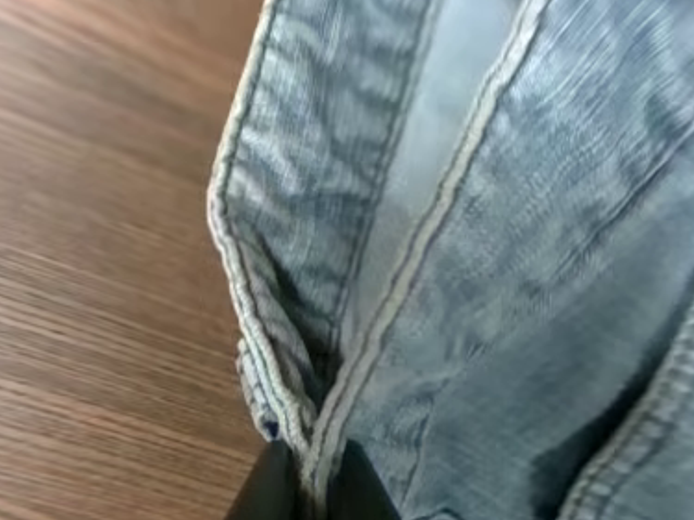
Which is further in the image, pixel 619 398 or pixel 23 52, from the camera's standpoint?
pixel 619 398

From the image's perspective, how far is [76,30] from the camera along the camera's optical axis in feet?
0.46

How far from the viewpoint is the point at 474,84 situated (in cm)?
16.3

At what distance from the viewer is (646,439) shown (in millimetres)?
191

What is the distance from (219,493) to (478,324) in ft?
0.29

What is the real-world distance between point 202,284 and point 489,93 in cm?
9.2

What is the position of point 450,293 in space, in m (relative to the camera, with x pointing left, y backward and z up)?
(-0.028, -0.164, -0.009)

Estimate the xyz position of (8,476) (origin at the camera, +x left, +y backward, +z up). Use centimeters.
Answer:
(9.2, -15.8, -5.9)

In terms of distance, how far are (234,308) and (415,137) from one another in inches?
2.62

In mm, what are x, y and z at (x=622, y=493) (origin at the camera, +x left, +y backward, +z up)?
(-86, -192, -73)

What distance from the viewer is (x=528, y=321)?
17.4 centimetres

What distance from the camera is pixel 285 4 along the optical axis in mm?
147

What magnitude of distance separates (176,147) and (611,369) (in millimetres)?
143

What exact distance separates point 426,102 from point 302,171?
1.50 inches

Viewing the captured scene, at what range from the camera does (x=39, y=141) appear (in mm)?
142

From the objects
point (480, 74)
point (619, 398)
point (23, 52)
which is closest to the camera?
point (23, 52)

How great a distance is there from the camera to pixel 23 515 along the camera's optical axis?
0.526 feet

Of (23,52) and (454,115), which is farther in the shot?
(454,115)

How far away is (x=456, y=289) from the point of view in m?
0.16

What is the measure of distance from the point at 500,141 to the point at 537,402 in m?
0.08

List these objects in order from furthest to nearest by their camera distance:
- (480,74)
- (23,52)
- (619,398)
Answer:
(619,398) → (480,74) → (23,52)

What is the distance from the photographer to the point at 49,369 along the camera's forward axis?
15.4 cm

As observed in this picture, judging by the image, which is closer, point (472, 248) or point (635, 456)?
point (472, 248)
